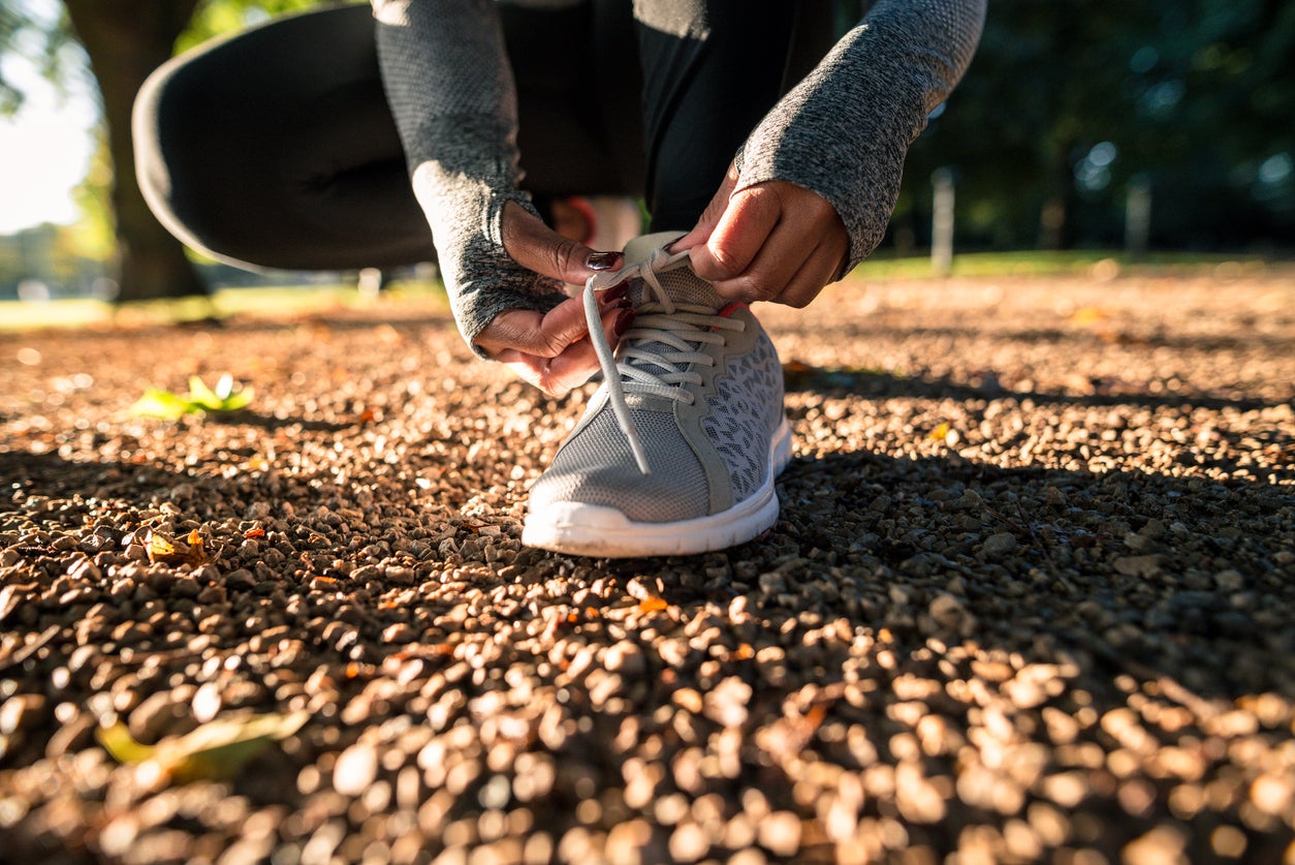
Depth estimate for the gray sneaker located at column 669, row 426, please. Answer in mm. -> 396
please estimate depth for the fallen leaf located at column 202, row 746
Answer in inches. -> 10.6
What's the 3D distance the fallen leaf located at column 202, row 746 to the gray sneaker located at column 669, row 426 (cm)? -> 20.8
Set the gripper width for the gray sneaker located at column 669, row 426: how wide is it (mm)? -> 87
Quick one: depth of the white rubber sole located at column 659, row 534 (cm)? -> 36.3
